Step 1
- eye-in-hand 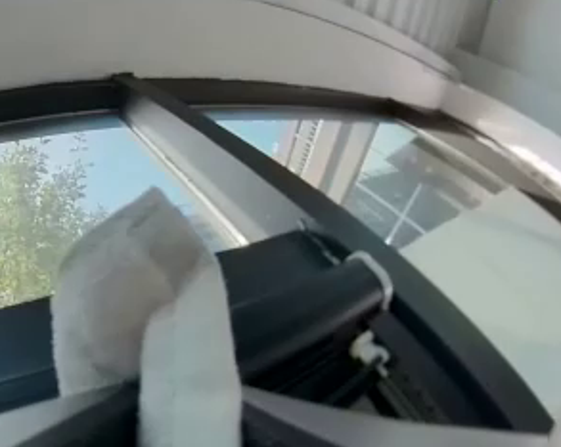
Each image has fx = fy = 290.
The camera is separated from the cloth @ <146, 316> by 9.4 centimeters.
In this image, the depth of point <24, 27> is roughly 47.0 centimeters.
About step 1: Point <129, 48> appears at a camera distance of 71.5 centimeters.
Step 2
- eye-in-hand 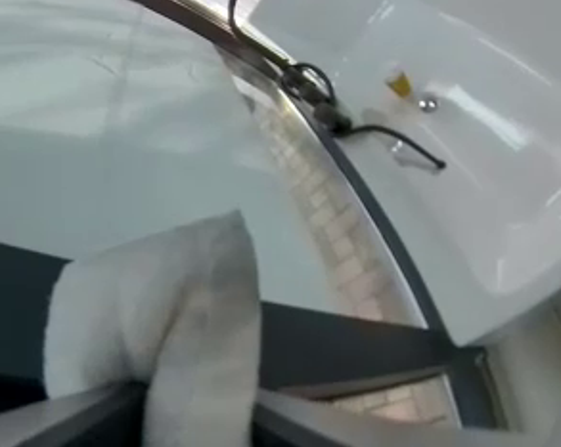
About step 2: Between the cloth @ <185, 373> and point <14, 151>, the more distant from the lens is point <14, 151>.
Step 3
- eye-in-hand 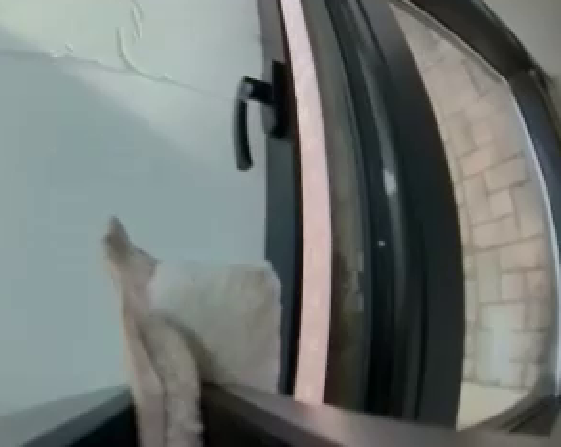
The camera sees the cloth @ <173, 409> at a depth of 8.4 centimeters.
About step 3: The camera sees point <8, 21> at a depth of 21.1 centimeters.
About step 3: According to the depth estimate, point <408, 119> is 23.8 centimeters from the camera.
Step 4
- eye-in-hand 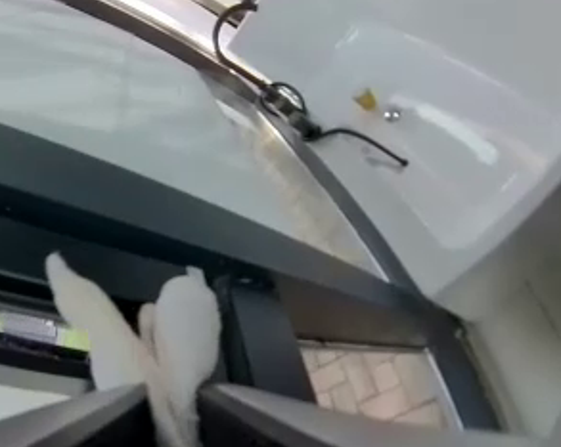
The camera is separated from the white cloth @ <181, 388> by 9.2 centimeters.
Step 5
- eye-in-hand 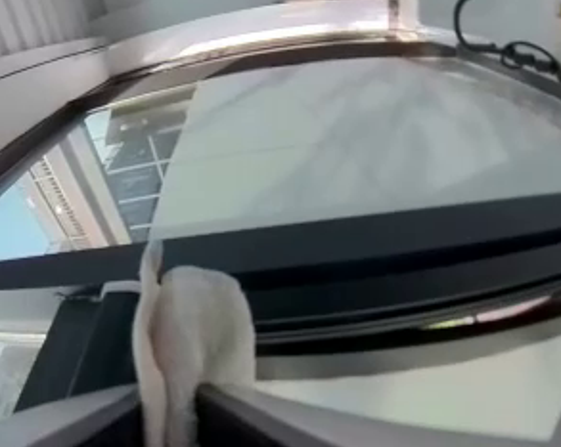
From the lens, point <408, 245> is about 26.7 centimeters away.
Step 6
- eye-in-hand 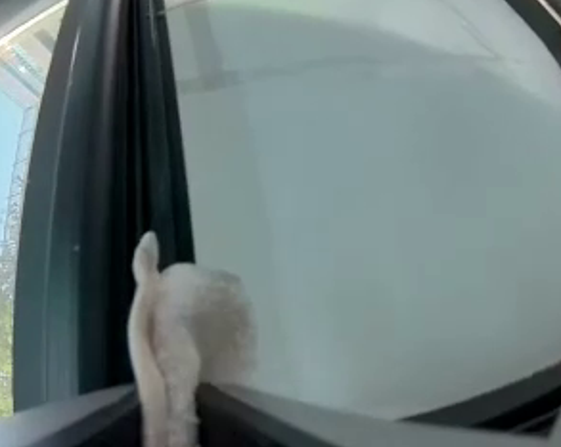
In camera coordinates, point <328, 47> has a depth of 35.9 centimeters.
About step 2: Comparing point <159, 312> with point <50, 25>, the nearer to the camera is point <159, 312>.
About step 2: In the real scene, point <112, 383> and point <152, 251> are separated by 5.3 centimeters, point to point.
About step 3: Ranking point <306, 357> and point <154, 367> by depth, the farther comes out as point <306, 357>.
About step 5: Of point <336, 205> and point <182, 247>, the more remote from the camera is point <336, 205>.
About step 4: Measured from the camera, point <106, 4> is 107.8 centimeters away.
